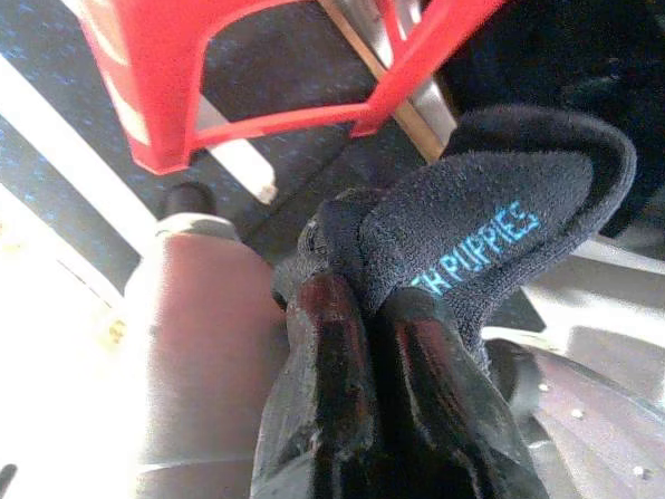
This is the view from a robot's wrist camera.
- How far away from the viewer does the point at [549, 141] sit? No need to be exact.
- The point at [549, 141] has a depth from the camera of 12 cm.
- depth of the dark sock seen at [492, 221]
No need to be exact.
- In camera coordinates, the dark sock seen at [492, 221] has a depth of 11 cm.
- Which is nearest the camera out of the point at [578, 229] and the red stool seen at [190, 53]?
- Out of the point at [578, 229] and the red stool seen at [190, 53], closest to the camera is the point at [578, 229].
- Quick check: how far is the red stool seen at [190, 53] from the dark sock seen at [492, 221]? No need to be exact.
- The red stool seen at [190, 53] and the dark sock seen at [492, 221] are 26 cm apart.
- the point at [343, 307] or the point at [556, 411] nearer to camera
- Of the point at [343, 307] and the point at [556, 411], the one in front from the camera's view is the point at [343, 307].
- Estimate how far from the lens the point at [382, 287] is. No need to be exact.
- The photo places the point at [382, 287] at a depth of 10 cm.
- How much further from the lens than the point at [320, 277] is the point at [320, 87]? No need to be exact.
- Depth-wise, the point at [320, 87] exceeds the point at [320, 277] by 56 cm.
